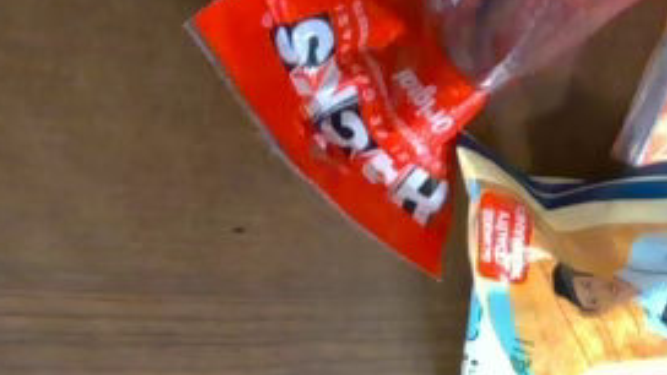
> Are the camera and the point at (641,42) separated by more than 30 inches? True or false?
False
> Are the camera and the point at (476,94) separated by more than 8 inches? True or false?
True
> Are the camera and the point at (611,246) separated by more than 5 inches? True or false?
True
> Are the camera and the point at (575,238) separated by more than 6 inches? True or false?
True
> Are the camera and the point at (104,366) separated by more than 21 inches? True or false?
False
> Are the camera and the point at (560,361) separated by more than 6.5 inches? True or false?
True
